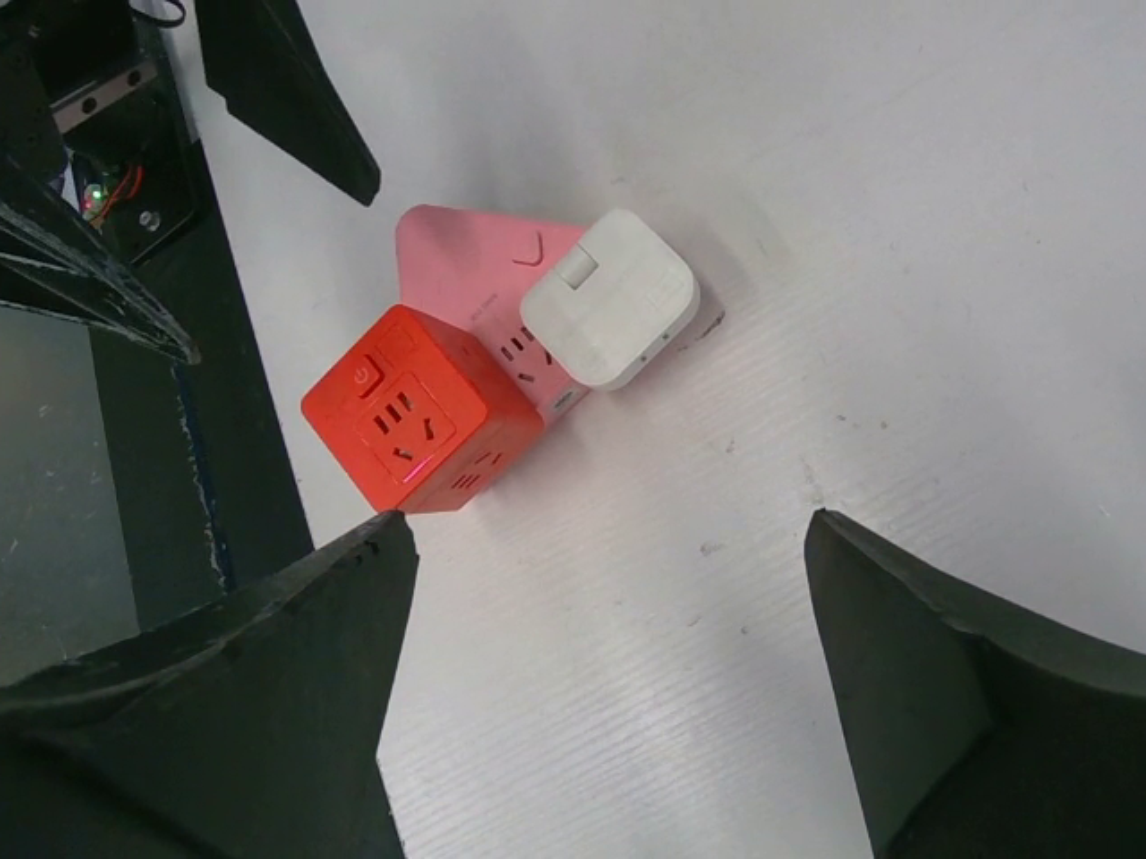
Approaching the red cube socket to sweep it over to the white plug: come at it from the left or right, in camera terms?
left
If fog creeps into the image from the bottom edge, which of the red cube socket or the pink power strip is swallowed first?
the red cube socket
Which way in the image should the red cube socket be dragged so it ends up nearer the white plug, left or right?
right
